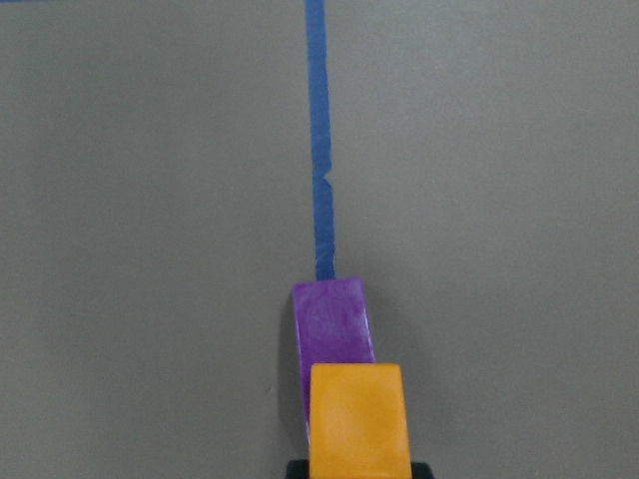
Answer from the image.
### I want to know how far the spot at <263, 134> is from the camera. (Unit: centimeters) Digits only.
23.0

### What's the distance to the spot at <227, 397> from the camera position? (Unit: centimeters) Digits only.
21.6

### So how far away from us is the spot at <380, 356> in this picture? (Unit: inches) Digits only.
8.6

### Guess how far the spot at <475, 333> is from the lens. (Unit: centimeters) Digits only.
22.1

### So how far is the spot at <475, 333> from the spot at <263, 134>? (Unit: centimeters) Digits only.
14.2

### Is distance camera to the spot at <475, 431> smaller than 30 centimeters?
Yep.

